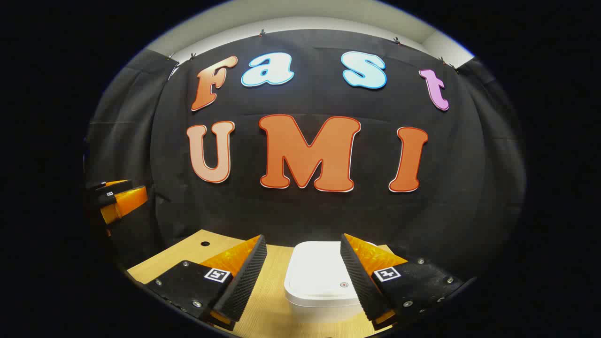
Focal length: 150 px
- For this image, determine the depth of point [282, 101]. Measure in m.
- Point [282, 101] sits about 0.465 meters away.
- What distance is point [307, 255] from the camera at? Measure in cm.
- The depth is 28.9 centimeters.
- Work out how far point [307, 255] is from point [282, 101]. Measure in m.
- My estimate is 0.527 meters.
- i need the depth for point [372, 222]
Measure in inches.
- About 22.2 inches from the camera.
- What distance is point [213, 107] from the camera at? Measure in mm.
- About 494 millimeters from the camera.
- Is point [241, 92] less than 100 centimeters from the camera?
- Yep
